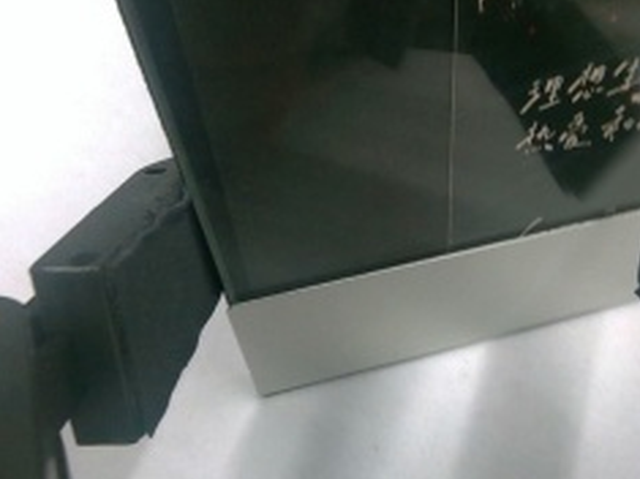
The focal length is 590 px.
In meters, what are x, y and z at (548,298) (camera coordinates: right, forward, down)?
(0.047, 0.116, 0.012)

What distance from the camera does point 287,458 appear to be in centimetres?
11.4

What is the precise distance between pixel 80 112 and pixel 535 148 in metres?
0.122

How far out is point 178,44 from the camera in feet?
0.210

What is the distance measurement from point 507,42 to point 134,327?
0.060 meters

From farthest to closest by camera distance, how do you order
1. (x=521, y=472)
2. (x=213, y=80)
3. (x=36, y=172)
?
(x=36, y=172), (x=521, y=472), (x=213, y=80)

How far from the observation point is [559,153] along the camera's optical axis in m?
0.091

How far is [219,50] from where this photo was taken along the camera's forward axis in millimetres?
65

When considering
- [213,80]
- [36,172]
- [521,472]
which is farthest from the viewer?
[36,172]

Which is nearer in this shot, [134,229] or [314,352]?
[134,229]

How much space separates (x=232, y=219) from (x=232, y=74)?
22 mm

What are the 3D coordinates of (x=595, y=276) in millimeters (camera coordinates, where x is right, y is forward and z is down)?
(54, 111, 7)

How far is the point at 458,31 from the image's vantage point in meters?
0.068

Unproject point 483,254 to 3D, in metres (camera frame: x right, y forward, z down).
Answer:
(0.027, 0.096, 0.003)

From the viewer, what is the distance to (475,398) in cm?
11.7

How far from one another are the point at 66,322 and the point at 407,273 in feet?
0.161

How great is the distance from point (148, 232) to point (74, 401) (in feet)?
0.071

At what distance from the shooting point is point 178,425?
4.68 inches

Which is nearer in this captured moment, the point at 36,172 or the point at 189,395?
the point at 189,395

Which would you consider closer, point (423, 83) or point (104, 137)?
point (423, 83)

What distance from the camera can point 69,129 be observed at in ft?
0.524

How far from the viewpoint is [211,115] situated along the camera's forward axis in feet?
0.232
